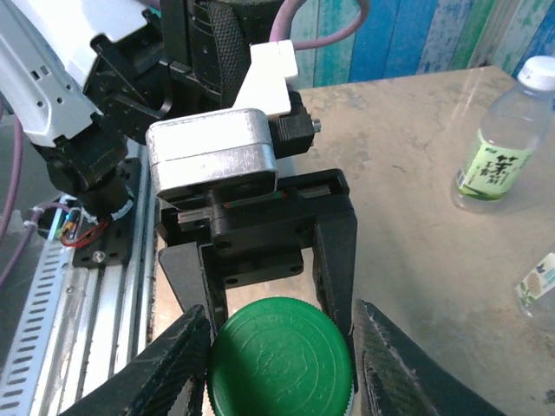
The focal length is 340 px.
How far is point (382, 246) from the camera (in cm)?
43.8
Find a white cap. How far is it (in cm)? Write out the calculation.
Pixel: (536, 74)
Opposite edges: (535, 56), (535, 89)
Apparent size = 89 - 56 = 33 px
Real size: about 3.4 cm
Distance from the camera = focal length * real size / apparent size = 340 * 3.4 / 33 = 35.0 cm
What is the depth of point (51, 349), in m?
0.36
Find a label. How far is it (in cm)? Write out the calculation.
Pixel: (492, 168)
Opposite edges: (467, 157), (515, 180)
Apparent size = sqrt((515 - 467)^2 + (180 - 157)^2) = 53 px
Real size: about 6.4 cm
Distance from the camera = focal length * real size / apparent size = 340 * 6.4 / 53 = 41.1 cm
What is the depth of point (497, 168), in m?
0.40
